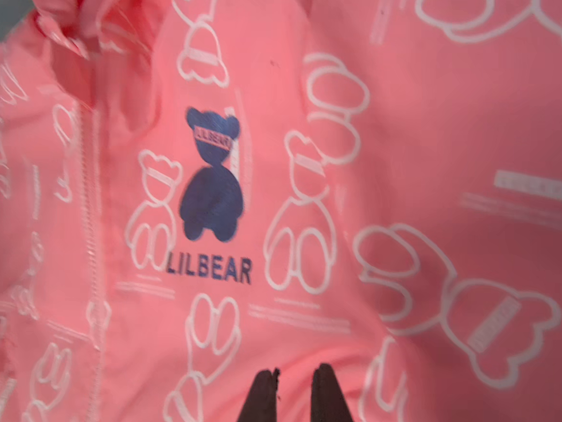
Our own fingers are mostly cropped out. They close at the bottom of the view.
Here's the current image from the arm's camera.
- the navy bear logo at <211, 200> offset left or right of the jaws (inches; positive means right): -1.7
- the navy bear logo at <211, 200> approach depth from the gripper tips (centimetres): 9.1
